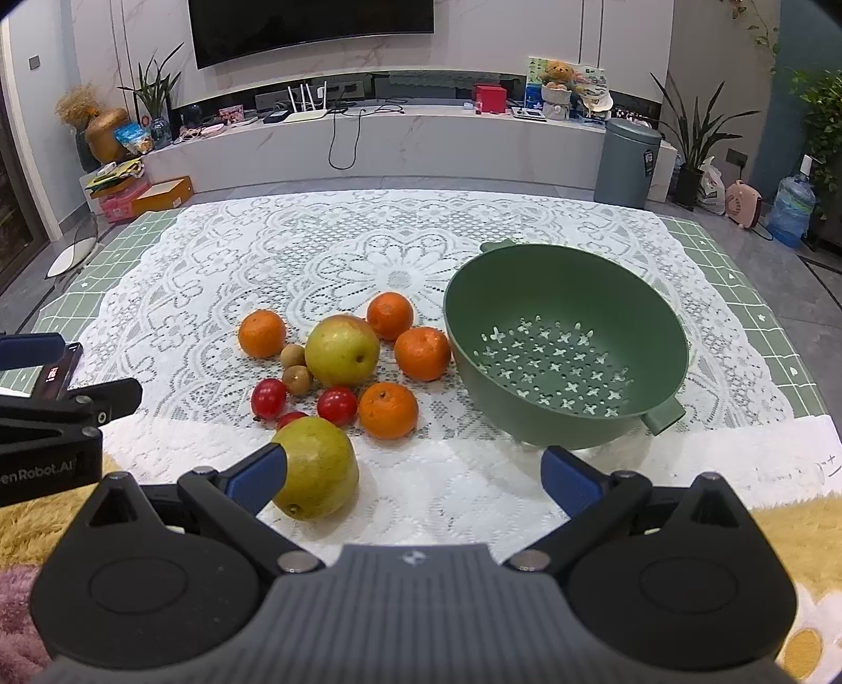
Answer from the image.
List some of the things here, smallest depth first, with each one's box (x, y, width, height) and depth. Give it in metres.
red cherry tomato: [317, 387, 41, 39], 0.299 m
red-green apple: [305, 315, 75, 72], 0.302 m
red cherry tomato: [250, 378, 37, 42], 0.303 m
green plastic colander: [444, 240, 244, 209], 0.366 m
gray trash can: [594, 118, 67, 90], 1.266 m
potted plant: [650, 74, 109, 136], 1.376 m
potted plant: [119, 43, 65, 106], 1.458 m
red box: [475, 85, 32, 29], 1.508 m
red box: [101, 177, 50, 46], 1.627 m

